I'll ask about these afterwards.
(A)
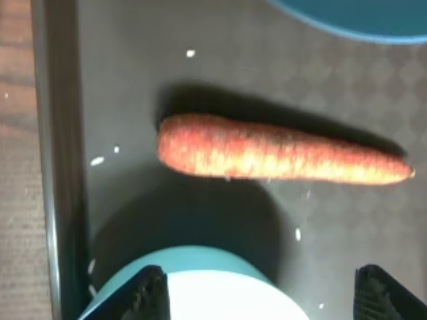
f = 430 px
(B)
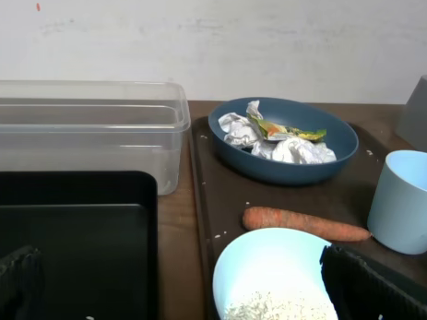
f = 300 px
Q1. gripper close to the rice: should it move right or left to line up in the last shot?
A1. right

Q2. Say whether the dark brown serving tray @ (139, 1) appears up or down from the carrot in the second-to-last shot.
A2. up

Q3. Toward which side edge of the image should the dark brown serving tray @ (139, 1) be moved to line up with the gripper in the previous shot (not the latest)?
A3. right

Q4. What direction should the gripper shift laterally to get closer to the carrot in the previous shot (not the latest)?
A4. left

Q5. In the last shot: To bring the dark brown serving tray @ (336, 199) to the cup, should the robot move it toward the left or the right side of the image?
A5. right

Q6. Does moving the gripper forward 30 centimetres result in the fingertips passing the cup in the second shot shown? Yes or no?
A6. yes

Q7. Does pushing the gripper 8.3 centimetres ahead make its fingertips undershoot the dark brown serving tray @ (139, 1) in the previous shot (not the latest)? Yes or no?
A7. yes

